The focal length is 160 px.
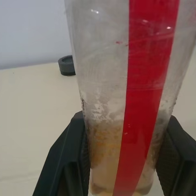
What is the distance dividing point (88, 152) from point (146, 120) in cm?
3.1

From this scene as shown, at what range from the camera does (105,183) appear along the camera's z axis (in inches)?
3.05

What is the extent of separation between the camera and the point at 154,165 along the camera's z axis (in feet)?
0.238

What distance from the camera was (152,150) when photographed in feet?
0.219

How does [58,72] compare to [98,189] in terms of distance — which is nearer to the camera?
[98,189]

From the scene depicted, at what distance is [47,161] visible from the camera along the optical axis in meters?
0.061

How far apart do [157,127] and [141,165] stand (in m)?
0.020

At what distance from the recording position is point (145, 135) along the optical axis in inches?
2.44

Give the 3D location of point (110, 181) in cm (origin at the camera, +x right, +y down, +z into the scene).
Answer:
(0.6, 3.9, 7.6)

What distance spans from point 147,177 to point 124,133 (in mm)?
30

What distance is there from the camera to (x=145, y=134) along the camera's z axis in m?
0.062

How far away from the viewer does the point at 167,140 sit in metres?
0.064

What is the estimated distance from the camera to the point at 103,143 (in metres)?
0.066

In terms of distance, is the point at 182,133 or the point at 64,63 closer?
the point at 182,133

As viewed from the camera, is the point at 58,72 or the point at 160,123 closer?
the point at 160,123

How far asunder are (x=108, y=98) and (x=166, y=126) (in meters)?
0.028

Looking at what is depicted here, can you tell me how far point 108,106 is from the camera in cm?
5.9

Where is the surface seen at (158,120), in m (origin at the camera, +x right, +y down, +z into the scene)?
(0.023, 0.009, 0.061)

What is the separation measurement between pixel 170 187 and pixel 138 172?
1.4 cm

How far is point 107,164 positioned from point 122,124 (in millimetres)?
22

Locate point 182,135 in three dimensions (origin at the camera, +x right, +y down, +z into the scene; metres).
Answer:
(0.034, 0.015, 0.063)
